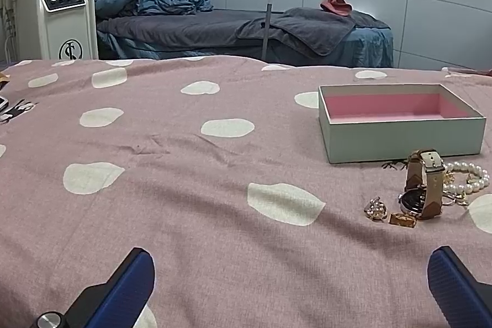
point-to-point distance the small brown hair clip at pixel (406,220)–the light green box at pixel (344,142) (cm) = 13
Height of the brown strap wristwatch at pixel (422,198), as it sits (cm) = 6
